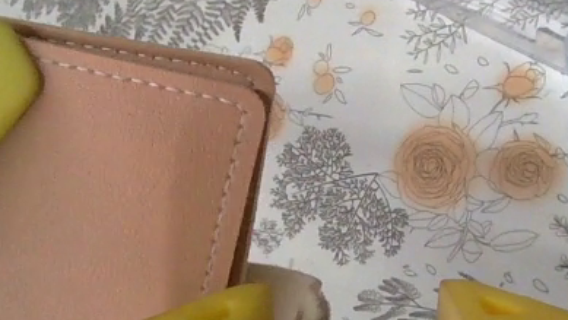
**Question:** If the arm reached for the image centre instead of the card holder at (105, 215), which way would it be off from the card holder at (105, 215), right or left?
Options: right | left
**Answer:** right

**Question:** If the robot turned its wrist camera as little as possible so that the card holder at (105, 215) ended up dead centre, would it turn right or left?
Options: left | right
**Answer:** left

